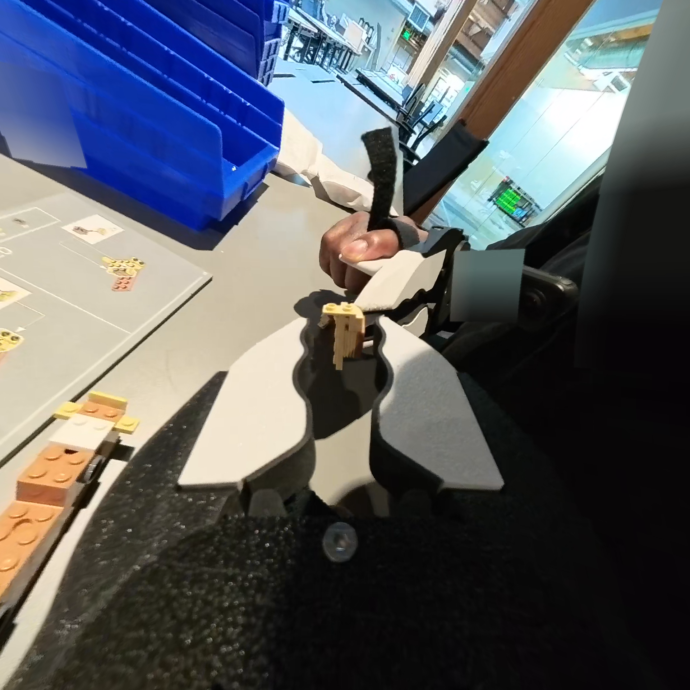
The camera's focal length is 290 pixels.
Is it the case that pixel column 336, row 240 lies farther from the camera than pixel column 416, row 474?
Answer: Yes.
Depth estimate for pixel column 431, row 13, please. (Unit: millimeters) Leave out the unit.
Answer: 4390
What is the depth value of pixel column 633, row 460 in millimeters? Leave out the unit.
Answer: 160
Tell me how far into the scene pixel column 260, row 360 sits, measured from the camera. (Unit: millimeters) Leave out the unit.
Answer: 98
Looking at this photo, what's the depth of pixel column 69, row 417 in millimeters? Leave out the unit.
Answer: 134
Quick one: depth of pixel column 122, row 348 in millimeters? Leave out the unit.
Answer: 184
